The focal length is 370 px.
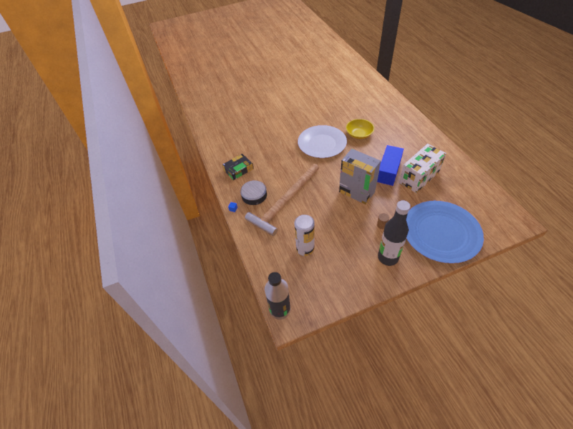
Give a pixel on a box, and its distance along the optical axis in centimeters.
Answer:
[389,165], 120.9 centimeters

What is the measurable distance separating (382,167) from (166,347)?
843 millimetres

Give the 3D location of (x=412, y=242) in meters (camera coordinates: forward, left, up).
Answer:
(1.073, -0.361, -0.079)

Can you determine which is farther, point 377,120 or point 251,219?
point 377,120

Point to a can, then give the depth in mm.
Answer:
(253,192), 1198 mm

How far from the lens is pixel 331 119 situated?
4.785ft

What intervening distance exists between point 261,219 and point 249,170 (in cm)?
24.3

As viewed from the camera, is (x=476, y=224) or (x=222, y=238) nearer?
(x=476, y=224)

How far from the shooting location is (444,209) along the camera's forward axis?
1.14m

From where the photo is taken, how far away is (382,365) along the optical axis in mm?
1758

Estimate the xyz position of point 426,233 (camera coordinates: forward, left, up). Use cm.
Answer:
(110.1, -41.3, -5.6)

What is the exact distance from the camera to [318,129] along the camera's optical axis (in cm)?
140.7

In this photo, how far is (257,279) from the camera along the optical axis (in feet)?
3.42

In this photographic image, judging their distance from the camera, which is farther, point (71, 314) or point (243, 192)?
point (71, 314)

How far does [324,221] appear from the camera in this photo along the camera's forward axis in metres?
1.16

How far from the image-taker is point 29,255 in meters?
2.27

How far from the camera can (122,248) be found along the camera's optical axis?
1.873 ft

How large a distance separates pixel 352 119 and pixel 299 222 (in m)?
0.64

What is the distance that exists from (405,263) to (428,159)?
0.35m

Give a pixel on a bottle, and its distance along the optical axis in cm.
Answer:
(395, 235), 93.6 cm
